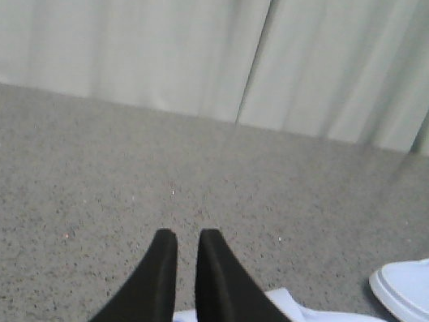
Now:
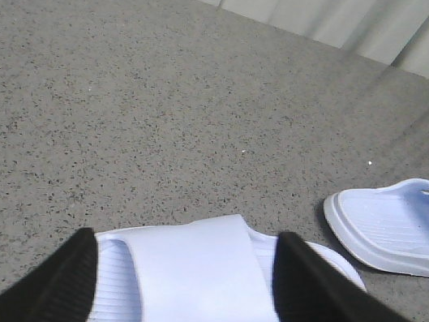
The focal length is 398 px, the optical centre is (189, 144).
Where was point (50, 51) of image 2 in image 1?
[98, 172]
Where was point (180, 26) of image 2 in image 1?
[204, 141]
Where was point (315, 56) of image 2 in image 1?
[333, 151]
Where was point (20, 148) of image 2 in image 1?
[79, 252]
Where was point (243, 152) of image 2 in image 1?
[280, 240]
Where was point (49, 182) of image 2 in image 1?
[106, 279]
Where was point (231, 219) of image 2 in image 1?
[278, 293]
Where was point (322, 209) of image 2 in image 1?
[369, 286]
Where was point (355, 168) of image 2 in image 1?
[395, 246]
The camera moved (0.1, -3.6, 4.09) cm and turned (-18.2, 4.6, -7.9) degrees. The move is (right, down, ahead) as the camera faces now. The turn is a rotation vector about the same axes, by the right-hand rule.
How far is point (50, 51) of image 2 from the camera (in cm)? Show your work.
Same point in image 1: (98, 172)
Lens distortion: small
Without the rotation = (98, 172) rotated by (18.2, -4.6, 7.9) degrees = (66, 27)
Shift in y = 27 - 51 = -24 px
Pixels from centre = 27 - 144 = -117 px
Depth = (focal length * move down - pixels from centre * move ahead) / shift = (398 * (-3.6) - (-117) * 4.09) / (-24) = (-1432.8 - (-478.53)) / (-24) = -954.27 / (-24) = 39.8 cm
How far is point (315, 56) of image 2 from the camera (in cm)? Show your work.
Same point in image 1: (333, 151)
Lens distortion: small
Without the rotation = (333, 151) rotated by (18.2, -4.6, 7.9) degrees = (309, 41)
Shift in y = 41 - 56 = -15 px
Pixels from centre = 41 - 144 = -103 px
Depth = (focal length * move down - pixels from centre * move ahead) / shift = (398 * (-3.6) - (-103) * 4.09) / (-15) = (-1432.8 - (-421.27)) / (-15) = -1011.53 / (-15) = 67.4 cm
